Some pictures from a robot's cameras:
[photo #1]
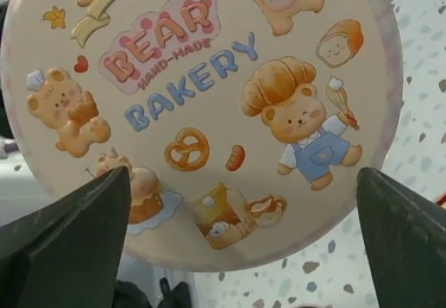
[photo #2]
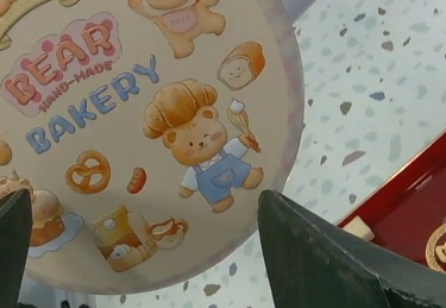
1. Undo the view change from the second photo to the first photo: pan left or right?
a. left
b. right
b
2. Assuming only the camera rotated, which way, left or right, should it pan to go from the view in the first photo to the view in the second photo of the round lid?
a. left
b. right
b
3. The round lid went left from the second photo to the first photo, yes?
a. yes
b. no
b
